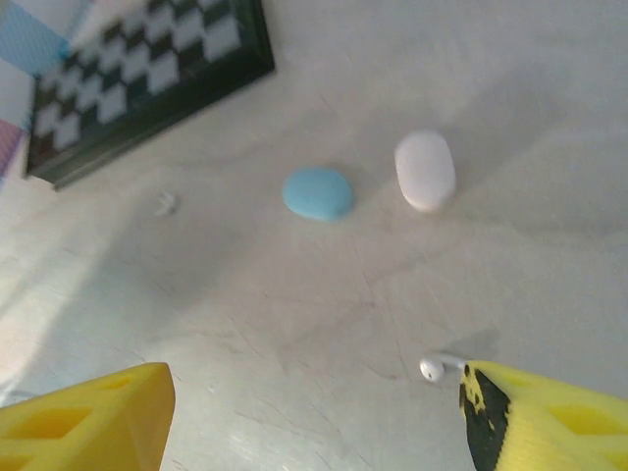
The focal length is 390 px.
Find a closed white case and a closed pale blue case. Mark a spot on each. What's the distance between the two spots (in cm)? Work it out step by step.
Closed white case: at (424, 170), depth ≈ 28.3 cm
Closed pale blue case: at (319, 192), depth ≈ 31.7 cm
Gap across the image ≈ 7.7 cm
Depth gap = 31.7 − 28.3 = 3.4 cm
Total distance = √(gap across the image² + depth gap²) = √(7.7² + 3.4²) = 8.4 cm
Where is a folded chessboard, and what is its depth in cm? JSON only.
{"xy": [138, 82], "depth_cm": 44.3}
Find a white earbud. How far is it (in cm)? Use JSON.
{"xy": [437, 366], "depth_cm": 25.9}
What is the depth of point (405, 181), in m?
0.287
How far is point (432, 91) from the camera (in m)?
0.327
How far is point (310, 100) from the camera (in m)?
0.380
